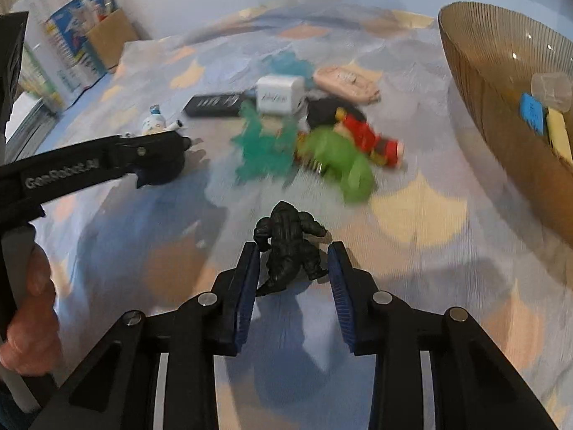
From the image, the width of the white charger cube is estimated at 3.8 centimeters.
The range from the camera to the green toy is 13.1 centimeters.
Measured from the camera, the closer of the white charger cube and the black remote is the white charger cube.
